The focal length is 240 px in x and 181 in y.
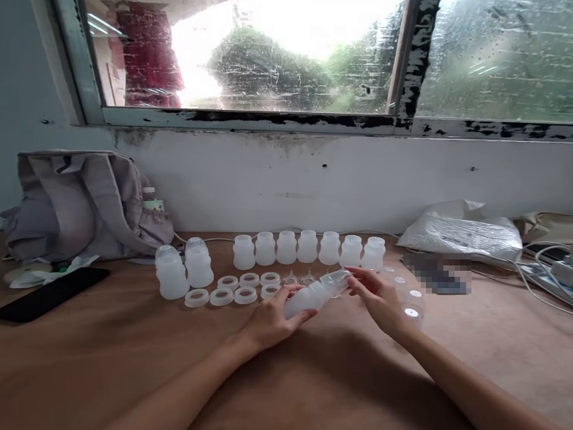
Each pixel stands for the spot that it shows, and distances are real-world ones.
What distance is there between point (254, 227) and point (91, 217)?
0.423 meters

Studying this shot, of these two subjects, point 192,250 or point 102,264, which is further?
point 102,264

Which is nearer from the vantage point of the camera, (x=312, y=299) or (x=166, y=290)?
(x=312, y=299)

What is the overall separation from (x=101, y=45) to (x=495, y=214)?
3.154 m

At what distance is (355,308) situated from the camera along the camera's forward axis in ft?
1.508

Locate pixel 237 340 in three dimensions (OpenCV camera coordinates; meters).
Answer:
(-0.066, 0.223, 0.342)

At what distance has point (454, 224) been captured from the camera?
691mm

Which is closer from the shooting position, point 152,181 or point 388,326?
point 388,326

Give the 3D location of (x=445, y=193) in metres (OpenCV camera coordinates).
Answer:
(0.515, -0.091, 0.761)

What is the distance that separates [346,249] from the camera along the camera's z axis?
22.81 inches

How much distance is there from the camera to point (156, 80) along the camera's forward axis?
2.044 meters

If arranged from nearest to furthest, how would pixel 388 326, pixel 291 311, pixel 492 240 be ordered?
pixel 388 326 < pixel 291 311 < pixel 492 240

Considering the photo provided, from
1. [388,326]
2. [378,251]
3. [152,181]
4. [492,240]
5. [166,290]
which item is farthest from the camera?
[152,181]

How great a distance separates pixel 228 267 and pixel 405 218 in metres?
0.578

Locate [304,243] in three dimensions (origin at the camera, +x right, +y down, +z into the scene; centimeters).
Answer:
(4.5, 9.2, 60.6)

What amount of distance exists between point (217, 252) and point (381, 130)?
0.670 metres

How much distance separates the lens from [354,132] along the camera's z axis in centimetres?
69.2

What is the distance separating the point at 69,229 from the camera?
563 millimetres

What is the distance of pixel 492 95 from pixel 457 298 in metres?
0.797

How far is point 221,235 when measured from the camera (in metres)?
0.823

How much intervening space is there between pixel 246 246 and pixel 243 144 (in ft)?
1.242

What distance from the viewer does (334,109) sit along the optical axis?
0.674 metres

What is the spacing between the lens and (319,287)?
1.314 feet
